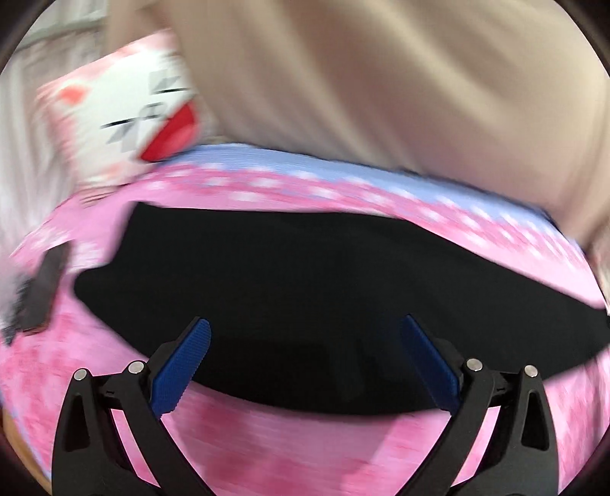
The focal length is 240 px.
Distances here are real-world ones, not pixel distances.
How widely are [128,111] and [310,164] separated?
0.403 metres

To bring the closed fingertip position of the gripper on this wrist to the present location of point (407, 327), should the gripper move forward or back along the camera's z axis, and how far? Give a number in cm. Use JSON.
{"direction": "back", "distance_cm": 2.3}

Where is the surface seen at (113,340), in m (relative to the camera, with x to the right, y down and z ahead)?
(-0.177, 0.086, 0.152)

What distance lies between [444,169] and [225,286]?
18.62 inches

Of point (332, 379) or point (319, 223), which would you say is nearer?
point (332, 379)

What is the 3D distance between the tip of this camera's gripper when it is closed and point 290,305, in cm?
7.4

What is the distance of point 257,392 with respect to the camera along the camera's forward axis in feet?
0.474

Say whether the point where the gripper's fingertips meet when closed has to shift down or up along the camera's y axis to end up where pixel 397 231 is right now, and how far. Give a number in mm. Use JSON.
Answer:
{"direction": "up", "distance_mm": 56}

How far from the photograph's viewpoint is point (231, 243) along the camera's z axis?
0.815 feet

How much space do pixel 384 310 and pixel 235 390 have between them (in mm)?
146

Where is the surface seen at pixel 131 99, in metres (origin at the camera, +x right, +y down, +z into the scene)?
(-0.338, -0.292, 0.294)

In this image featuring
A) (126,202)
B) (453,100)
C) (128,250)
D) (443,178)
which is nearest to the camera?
(128,250)

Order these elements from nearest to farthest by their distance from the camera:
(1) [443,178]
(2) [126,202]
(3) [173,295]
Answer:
(3) [173,295]
(2) [126,202]
(1) [443,178]

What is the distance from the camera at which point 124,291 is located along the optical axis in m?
0.188

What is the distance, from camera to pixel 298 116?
16.39 inches

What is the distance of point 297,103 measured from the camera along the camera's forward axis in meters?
0.395

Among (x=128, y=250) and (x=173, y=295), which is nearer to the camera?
(x=173, y=295)

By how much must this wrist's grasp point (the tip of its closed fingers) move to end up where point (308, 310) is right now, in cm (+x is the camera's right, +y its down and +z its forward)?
(0.5, 1.9, 6.8)

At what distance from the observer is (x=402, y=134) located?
380 millimetres

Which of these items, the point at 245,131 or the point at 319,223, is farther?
the point at 245,131

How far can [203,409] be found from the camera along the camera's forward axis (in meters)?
0.129

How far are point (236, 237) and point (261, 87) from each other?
0.333m

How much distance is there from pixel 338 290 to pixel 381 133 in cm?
34.3

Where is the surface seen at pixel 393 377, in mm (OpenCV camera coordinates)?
(71, 103, 156)

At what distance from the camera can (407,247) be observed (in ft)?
0.871

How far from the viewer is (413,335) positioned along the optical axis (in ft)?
0.324

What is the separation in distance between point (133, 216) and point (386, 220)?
1.154 ft
